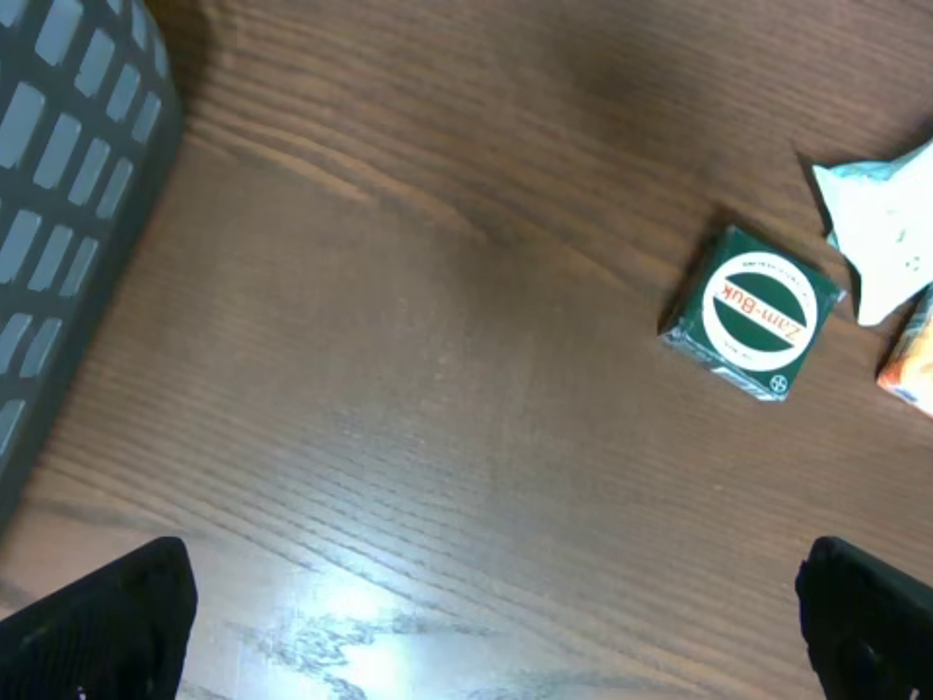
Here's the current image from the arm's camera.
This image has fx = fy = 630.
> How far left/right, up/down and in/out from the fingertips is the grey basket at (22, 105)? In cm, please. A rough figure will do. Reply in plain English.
Travel 14 centimetres to the left, 6 centimetres up and 13 centimetres forward.
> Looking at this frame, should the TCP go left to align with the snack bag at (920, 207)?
no
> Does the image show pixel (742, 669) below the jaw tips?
Yes.
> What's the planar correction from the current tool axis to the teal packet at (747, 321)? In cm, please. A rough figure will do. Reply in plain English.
To line the gripper up with the teal packet at (747, 321) in its own frame, it should move 12 centimetres to the right and 5 centimetres down.
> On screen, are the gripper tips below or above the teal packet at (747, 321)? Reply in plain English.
The gripper tips appear below the teal packet at (747, 321) in the picture.
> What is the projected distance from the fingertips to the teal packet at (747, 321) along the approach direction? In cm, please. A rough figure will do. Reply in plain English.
Approximately 20 centimetres.
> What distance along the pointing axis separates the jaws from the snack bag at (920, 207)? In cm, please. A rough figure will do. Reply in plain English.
About 23 centimetres, forward only.
